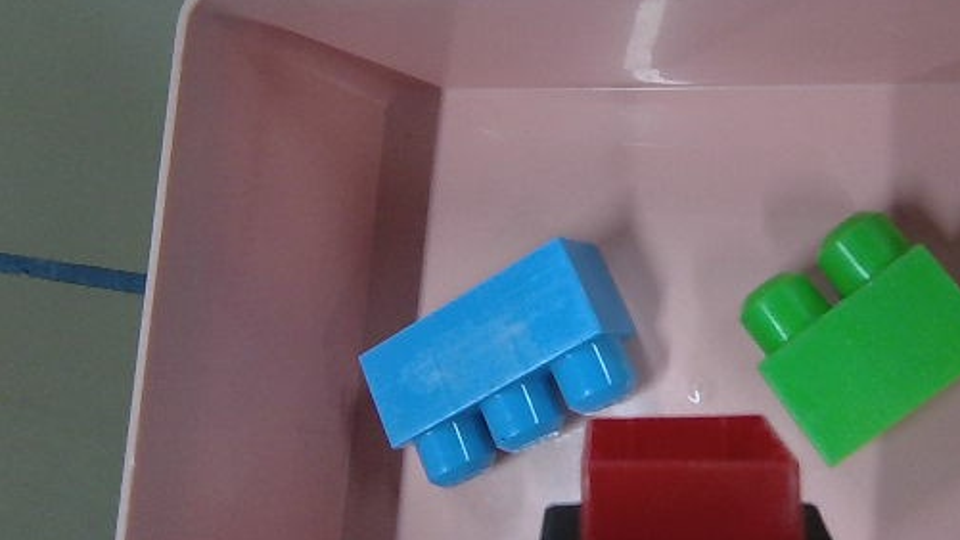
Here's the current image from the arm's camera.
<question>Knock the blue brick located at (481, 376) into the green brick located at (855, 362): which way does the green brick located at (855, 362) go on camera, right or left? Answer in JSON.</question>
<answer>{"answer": "right"}</answer>
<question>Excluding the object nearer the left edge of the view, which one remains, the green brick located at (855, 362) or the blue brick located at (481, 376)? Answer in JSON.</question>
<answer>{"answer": "the green brick"}</answer>
